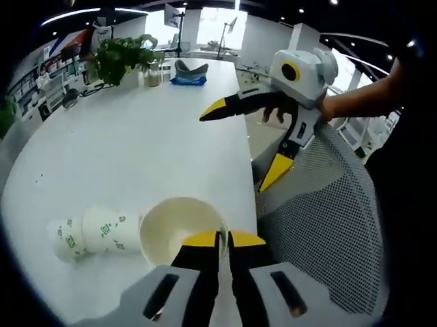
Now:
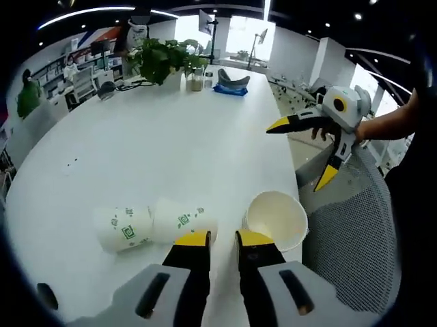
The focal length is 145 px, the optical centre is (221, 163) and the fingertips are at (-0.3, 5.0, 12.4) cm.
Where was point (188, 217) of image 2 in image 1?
[109, 227]
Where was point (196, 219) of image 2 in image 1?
[116, 228]
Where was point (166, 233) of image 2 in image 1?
[94, 242]
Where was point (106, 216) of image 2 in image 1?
[55, 228]
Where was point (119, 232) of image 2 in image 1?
[64, 242]
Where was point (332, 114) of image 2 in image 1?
[284, 87]
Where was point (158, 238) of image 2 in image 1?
[90, 247]
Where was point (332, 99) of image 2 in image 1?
[279, 66]
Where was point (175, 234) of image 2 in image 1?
[101, 244]
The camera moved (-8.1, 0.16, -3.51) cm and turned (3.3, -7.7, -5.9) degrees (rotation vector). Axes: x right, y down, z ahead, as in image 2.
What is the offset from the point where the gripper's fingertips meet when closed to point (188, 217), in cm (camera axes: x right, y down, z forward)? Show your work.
Match in image 1: (109, 227)
Lens distortion: too large to triangulate
Depth ≈ 16.8 cm
Right of the camera ≈ -4.1 cm
Down from the camera ≈ 6.8 cm
From the fingertips = (right, down, depth) - fingertips = (-4.1, 6.8, 16.8) - (-0.3, 5.0, 12.4) = (-3.8, 1.8, 4.4) cm
Between the fingers? no
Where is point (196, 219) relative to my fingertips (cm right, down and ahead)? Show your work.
Match in image 1: (116, 228)
Lens distortion: too large to triangulate
Depth ≈ 17.1 cm
Right of the camera ≈ -3.2 cm
Down from the camera ≈ 7.0 cm
From the fingertips = (right, down, depth) - fingertips = (-3.2, 7.0, 17.1) - (-0.3, 5.0, 12.4) = (-2.9, 2.0, 4.7) cm
Between the fingers? no
